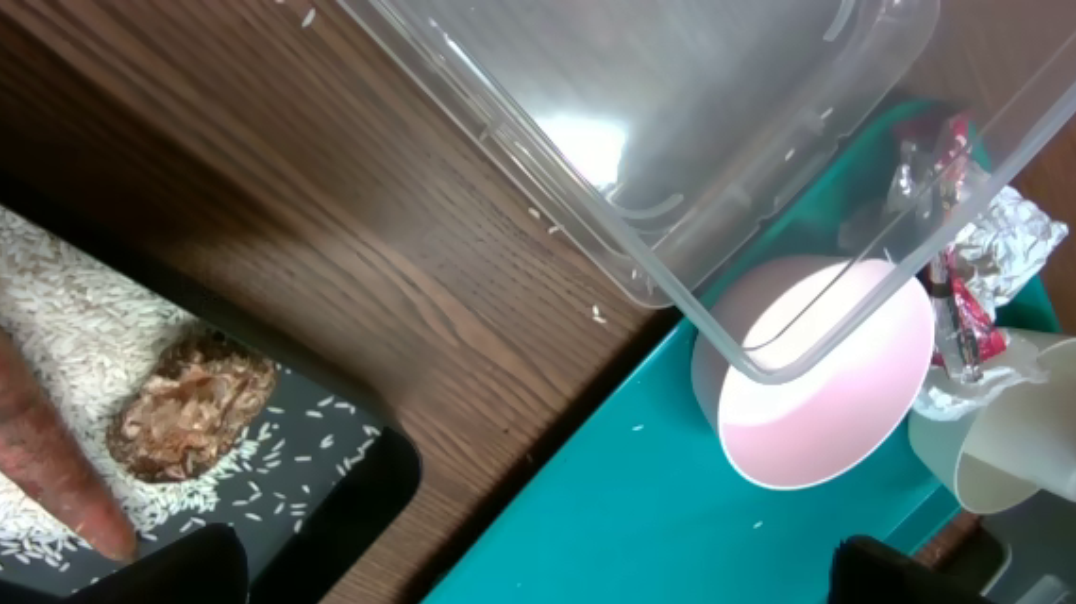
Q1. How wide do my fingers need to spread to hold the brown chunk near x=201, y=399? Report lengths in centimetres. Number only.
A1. 3.6

